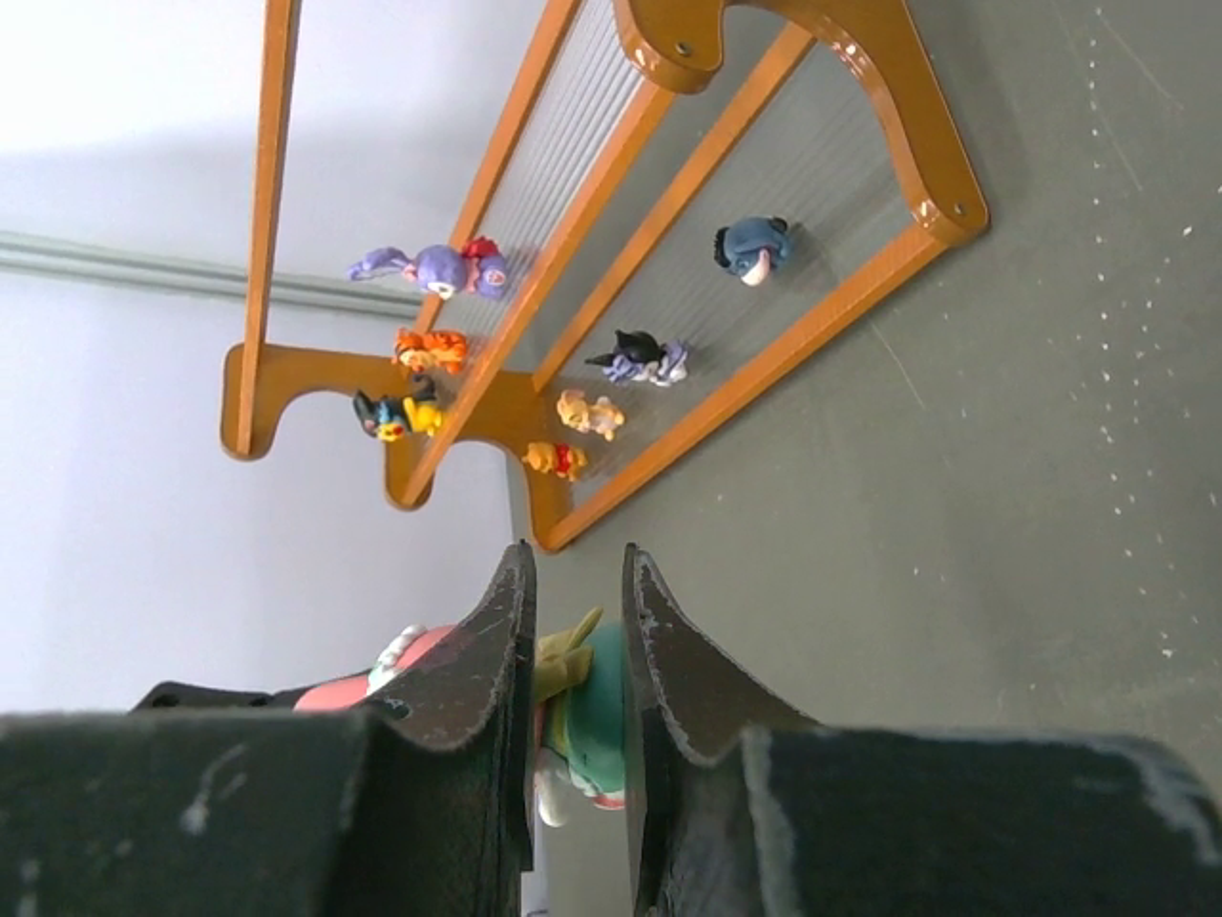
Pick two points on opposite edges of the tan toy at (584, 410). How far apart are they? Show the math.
Physical span ≈ 5.4 cm
Edges: (559, 403), (623, 423)
Apparent span = √((623 - 559)² + (423 - 403)²) = 67 px
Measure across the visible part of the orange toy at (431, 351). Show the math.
Physical span ≈ 4.8 cm
Edges: (396, 349), (467, 353)
Apparent span = √((467 - 396)² + (353 - 349)²) = 71 px
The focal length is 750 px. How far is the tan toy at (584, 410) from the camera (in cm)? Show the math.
Distance = focal length × physical span / apparent span = 750 × 5.4 / 67 = 60.4 cm
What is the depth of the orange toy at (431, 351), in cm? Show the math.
Distance = focal length × physical span / apparent span = 750 × 4.8 / 71 = 50.7 cm
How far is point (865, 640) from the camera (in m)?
0.38
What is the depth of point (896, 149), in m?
0.33
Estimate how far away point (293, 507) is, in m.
0.82
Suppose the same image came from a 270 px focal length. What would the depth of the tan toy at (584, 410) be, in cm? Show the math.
Distance = focal length × physical span / apparent span = 270 × 5.4 / 67 = 21.8 cm
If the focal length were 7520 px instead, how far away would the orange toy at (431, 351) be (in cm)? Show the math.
Distance = focal length × physical span / apparent span = 7520 × 4.8 / 71 = 508.4 cm
